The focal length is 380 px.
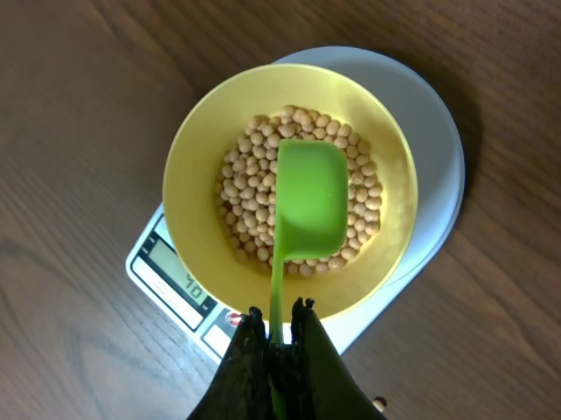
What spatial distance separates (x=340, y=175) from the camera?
0.402 ft

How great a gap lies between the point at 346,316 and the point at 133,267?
152mm

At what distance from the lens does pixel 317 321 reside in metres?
0.08

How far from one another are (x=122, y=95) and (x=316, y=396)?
0.924ft

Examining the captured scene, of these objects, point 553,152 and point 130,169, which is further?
point 130,169

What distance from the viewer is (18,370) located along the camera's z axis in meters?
0.32

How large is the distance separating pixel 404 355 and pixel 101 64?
0.30m

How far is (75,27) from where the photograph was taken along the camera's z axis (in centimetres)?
29.1

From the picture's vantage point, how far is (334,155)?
0.402ft

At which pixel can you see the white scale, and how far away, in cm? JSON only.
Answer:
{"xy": [437, 152], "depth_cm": 19.7}

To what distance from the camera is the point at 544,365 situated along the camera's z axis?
0.23 m

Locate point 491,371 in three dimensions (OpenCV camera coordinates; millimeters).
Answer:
(127, 98, 232)

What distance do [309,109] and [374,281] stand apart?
3.83 inches

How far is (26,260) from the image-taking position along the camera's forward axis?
1.026 feet

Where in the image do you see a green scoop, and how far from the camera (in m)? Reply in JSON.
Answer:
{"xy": [309, 200], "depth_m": 0.120}

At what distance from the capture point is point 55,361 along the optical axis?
12.19 inches

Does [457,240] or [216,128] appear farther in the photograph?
[457,240]

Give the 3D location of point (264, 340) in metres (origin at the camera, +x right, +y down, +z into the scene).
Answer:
(-0.004, 0.029, 0.084)

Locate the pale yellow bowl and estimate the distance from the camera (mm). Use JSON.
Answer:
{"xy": [200, 163], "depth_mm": 203}

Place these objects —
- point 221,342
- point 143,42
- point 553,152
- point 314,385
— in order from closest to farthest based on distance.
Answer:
point 314,385
point 553,152
point 221,342
point 143,42
